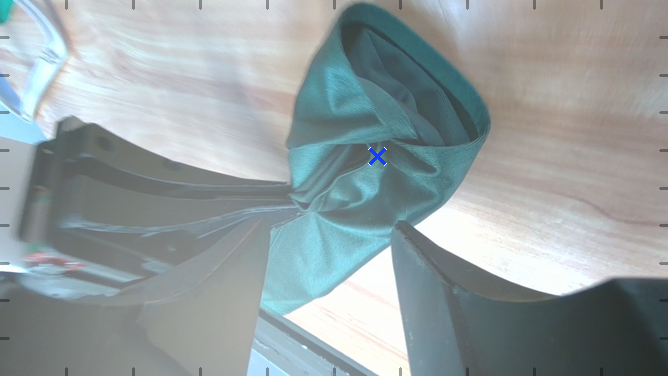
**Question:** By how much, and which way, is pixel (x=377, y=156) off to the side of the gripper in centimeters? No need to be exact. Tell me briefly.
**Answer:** Close to 2 cm to the right.

